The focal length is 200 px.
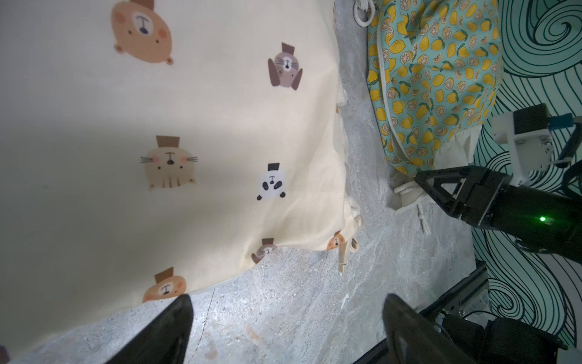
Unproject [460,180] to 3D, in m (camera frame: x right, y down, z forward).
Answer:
(0.241, -0.005, 0.283)

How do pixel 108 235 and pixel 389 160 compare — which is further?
pixel 389 160

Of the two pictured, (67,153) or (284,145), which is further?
(284,145)

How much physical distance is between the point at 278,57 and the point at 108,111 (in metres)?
0.107

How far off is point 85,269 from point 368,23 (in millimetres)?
476

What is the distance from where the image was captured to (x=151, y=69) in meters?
0.111

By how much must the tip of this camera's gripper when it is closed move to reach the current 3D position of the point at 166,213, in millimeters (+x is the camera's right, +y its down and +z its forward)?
(-78, -33, 36)

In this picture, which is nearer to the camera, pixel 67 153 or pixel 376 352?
pixel 67 153

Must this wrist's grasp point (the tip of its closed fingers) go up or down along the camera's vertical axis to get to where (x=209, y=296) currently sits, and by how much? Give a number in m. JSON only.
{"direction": "down", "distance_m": 0.058}

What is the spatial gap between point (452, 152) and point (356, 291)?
1.067 feet

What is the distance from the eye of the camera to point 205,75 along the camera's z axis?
0.413 feet

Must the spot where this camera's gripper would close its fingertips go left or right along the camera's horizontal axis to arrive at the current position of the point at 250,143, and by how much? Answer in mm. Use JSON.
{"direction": "left", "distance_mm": 28}

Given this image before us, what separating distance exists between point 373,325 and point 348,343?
57mm

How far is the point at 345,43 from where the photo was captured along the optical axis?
0.341 metres

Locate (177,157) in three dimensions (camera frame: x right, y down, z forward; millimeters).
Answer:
(-70, -16, 129)

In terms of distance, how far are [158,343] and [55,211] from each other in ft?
0.276

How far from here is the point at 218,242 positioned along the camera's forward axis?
159 mm

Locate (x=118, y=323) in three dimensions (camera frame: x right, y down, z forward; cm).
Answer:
(-13.9, 10.7, 16.6)

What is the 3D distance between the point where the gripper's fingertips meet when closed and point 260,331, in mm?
176

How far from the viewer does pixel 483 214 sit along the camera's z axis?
24.9 cm

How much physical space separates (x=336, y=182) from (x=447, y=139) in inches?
13.39

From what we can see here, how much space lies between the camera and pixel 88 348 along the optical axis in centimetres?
15.6

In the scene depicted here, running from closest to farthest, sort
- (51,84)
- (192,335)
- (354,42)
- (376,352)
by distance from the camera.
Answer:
(51,84)
(192,335)
(376,352)
(354,42)

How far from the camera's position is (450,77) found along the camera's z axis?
15.15 inches

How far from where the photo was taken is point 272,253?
247mm

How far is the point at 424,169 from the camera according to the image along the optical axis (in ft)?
1.145

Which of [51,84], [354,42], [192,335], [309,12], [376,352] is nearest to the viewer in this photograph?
[51,84]
